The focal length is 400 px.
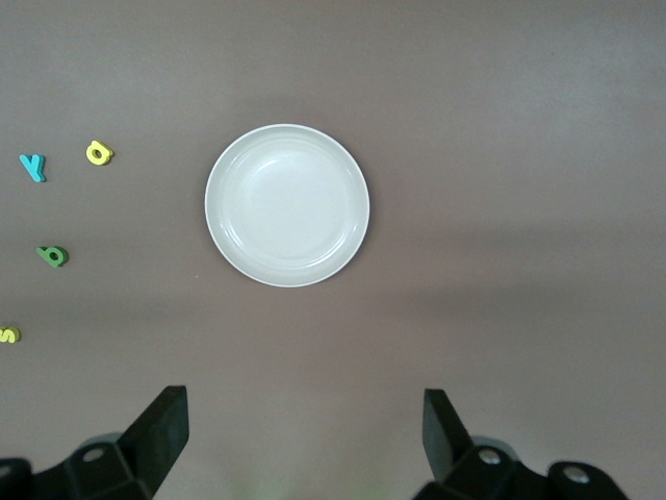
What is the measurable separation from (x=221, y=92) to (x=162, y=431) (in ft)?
1.42

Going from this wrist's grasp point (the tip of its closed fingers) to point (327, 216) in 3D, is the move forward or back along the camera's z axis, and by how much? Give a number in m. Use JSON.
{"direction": "forward", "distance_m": 0.341}

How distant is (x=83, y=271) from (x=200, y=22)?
1.134 feet

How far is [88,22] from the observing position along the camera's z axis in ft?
1.49

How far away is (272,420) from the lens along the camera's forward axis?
587 millimetres

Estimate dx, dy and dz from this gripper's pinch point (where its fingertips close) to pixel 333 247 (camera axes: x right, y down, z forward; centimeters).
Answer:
(0.8, -6.5, 34.7)

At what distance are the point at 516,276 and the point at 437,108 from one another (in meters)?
0.24

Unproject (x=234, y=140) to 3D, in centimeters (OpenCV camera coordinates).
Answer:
(-12.3, -13.5, 48.8)

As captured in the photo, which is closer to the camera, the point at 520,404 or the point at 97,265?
the point at 97,265

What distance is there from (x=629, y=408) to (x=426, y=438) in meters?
0.62

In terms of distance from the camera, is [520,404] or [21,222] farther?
[520,404]

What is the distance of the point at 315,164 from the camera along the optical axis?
1.602 feet

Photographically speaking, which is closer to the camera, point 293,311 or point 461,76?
point 461,76

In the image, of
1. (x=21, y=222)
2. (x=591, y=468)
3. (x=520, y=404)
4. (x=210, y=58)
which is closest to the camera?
(x=591, y=468)

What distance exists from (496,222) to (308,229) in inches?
9.48

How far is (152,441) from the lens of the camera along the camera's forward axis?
121 mm

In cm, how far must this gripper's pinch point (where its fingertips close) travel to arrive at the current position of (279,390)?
43.8

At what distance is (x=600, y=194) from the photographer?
507 mm

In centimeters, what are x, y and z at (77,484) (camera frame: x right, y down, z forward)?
(-6.2, 5.6, 9.6)

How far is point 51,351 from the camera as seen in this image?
0.56m

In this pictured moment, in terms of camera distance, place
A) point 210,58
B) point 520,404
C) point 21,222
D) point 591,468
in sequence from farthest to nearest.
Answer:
point 520,404 > point 21,222 > point 210,58 > point 591,468

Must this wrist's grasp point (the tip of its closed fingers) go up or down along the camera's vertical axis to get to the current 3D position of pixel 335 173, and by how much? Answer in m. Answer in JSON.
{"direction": "up", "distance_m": 0.154}

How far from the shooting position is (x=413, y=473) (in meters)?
0.61

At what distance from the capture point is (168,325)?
1.798 ft

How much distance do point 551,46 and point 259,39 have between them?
0.34 metres

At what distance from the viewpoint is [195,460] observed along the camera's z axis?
0.60 metres

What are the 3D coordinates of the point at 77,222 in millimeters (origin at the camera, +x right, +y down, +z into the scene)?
(-330, -37, 511)
